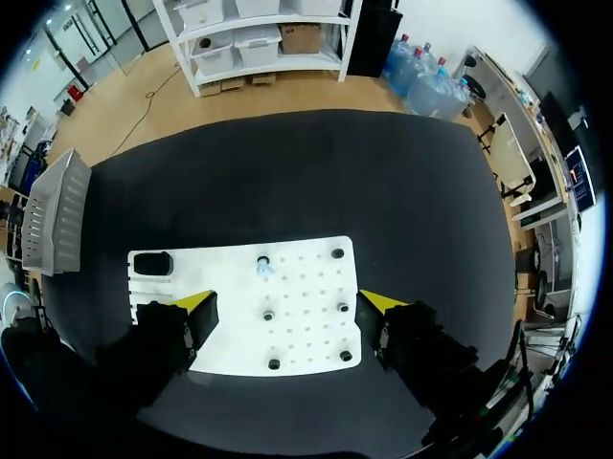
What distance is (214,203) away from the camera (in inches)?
9.39

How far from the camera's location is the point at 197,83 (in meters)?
1.129

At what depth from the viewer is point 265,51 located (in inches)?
37.63

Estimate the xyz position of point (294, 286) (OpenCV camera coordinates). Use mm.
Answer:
(0, 68, 211)

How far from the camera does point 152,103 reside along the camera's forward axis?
127.6cm

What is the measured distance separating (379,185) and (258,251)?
0.569 ft

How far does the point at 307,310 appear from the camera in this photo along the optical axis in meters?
0.204

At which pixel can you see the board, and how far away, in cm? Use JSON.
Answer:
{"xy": [306, 330], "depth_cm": 19.8}

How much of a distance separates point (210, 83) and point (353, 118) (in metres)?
1.543

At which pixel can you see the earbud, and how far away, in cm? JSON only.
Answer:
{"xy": [263, 268], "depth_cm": 20.6}

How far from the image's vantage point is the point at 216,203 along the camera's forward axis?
239mm

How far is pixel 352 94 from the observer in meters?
1.242

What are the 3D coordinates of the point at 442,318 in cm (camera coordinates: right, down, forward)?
(20.7, 13.4, 20.2)

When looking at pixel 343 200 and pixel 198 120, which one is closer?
pixel 343 200

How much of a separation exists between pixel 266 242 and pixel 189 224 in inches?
4.07

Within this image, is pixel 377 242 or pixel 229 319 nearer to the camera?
pixel 229 319

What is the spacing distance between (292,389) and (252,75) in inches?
68.21

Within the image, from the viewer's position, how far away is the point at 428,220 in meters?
0.236
